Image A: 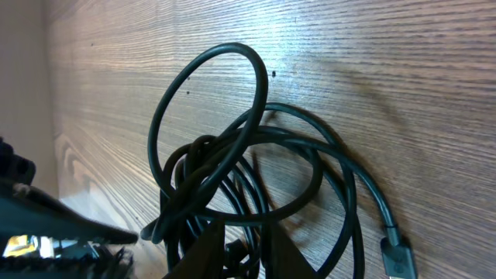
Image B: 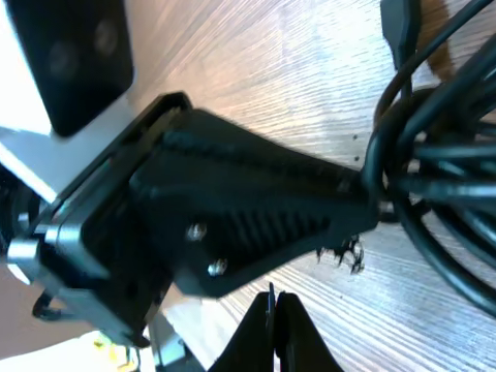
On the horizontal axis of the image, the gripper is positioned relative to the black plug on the left.
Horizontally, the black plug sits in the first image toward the right.
